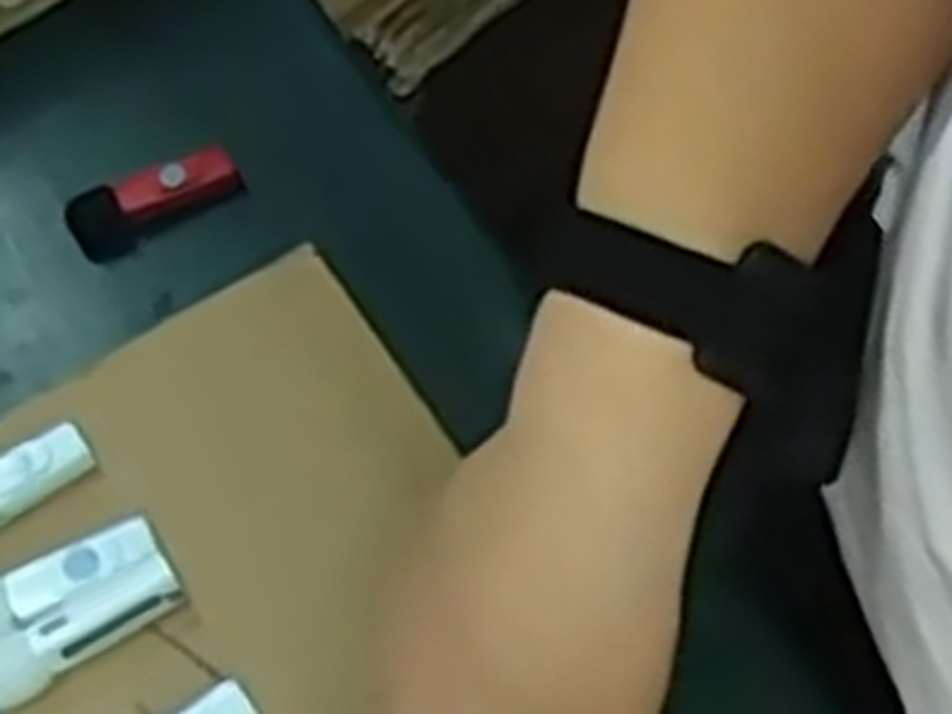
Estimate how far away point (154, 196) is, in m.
0.673
